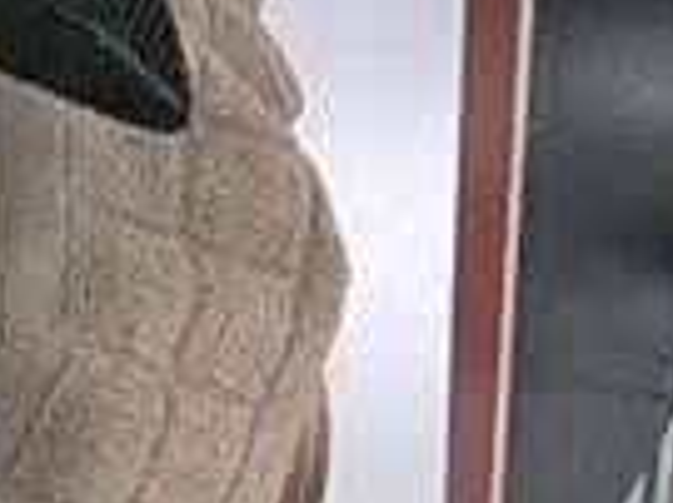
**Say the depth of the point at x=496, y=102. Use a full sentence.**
The camera is separated from the point at x=496, y=102 by 3.00 meters.

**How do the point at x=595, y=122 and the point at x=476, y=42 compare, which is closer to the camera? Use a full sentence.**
Comparing the point at x=595, y=122 and the point at x=476, y=42, the smaller distance from the camera belongs to the point at x=476, y=42.

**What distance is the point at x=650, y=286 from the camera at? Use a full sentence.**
The point at x=650, y=286 sits 5.14 meters from the camera.

